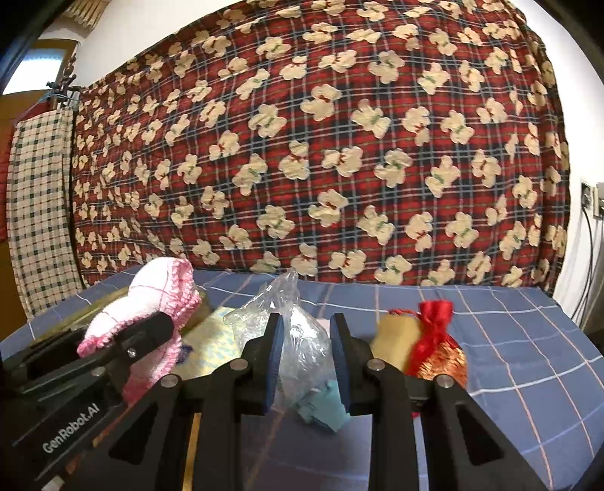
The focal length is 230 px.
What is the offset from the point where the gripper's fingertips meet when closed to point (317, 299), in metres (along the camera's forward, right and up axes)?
(0.277, 0.021, -0.033)

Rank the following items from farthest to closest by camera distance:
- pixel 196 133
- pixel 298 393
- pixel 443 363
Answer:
pixel 196 133 → pixel 443 363 → pixel 298 393

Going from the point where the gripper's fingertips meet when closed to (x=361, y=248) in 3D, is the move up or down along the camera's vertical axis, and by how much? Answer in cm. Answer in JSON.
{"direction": "up", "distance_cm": 6.0}

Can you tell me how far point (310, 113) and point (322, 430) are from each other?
1.527 feet

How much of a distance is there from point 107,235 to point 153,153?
0.444 metres

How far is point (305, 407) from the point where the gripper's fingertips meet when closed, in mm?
109

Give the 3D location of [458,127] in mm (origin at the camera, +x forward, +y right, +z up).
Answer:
(327, 302, 261)

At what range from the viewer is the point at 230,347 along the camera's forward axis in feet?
0.660

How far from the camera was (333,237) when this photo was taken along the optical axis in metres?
0.454

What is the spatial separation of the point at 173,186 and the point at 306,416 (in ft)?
1.760

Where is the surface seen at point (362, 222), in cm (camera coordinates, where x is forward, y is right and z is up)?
(43.4, 11.1, 7.2)

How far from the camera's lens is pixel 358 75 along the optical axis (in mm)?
319

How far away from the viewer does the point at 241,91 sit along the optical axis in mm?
381

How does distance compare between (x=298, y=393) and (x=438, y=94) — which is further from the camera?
(x=438, y=94)

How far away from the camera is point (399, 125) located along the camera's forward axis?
351mm

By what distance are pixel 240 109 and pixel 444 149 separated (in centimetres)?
41.2

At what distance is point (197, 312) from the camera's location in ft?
0.950

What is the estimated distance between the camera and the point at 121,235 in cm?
62.9

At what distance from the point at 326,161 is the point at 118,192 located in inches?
24.64

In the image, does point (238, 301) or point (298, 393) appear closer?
point (298, 393)

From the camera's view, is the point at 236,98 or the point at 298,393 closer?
the point at 298,393

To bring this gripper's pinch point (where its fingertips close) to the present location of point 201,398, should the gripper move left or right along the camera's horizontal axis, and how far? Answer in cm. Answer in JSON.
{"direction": "left", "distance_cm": 3.7}

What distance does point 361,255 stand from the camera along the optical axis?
45.9 centimetres

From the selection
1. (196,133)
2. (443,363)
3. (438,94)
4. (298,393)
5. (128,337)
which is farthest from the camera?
(196,133)

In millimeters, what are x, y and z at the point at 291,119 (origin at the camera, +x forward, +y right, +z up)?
(376, -25, 262)

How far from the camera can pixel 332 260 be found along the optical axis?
477mm

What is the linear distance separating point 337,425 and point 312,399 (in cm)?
3.6
